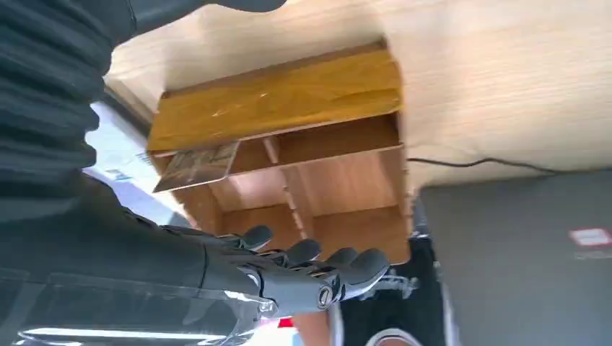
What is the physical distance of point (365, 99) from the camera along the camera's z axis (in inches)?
8.66

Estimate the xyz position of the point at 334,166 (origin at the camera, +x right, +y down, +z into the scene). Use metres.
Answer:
(0.028, -0.009, 0.313)

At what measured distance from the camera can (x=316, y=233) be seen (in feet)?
1.13

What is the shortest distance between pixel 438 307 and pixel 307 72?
847 mm

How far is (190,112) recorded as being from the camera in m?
0.26

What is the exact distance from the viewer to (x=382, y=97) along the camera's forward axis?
0.713 ft

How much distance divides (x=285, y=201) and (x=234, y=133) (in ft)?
0.44

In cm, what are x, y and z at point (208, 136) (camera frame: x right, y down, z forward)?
(-7.4, -2.9, 23.7)

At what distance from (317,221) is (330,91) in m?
0.17

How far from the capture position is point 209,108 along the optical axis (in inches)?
9.90

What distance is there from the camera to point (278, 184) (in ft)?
1.09

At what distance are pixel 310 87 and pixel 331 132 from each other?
0.04 m

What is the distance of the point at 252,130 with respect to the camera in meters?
0.23

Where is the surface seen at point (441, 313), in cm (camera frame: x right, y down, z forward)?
(37.2, 38.3, 85.5)

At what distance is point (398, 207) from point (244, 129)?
195 millimetres

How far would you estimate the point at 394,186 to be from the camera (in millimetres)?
322

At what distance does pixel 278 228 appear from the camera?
335mm
